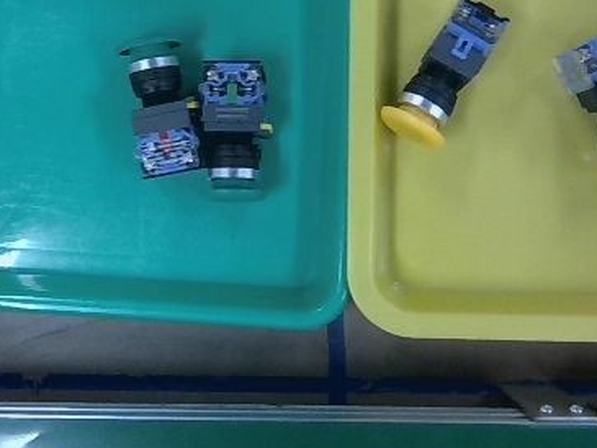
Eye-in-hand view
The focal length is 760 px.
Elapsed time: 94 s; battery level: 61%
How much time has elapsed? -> The elapsed time is 94 s.
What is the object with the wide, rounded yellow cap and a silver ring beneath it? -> It looks like an industrial push-button switch.
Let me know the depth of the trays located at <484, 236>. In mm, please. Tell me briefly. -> Approximately 443 mm.
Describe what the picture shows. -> A green tray and a yellow tray sit side by side, each holding push-button switch parts, with a metal rail running along the bottom of the view.
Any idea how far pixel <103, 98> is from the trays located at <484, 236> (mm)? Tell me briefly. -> approx 236 mm
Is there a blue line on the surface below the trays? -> Yes, a blue line runs along the surface below the trays.
